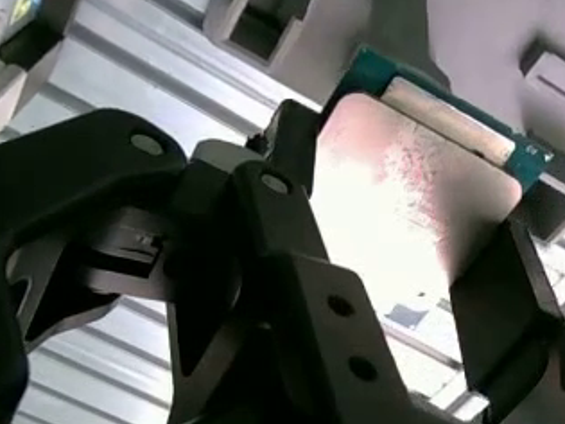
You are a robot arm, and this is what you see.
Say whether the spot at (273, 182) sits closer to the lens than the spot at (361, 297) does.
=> no
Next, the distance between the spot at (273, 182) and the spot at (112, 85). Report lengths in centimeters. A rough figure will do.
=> 29 cm
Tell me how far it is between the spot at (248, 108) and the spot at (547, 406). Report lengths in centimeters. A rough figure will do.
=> 30 cm
